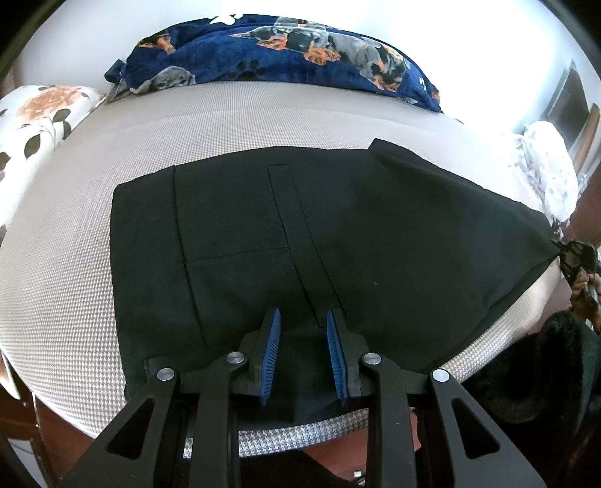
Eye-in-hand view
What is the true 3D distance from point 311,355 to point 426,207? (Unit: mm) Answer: around 167 mm
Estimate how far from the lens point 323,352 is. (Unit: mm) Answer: around 112 mm
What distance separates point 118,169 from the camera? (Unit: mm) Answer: around 182 mm
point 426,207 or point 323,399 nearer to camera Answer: point 323,399
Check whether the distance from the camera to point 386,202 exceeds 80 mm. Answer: yes
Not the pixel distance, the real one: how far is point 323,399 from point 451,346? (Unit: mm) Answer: around 96 mm
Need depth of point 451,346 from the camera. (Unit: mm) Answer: around 125 mm
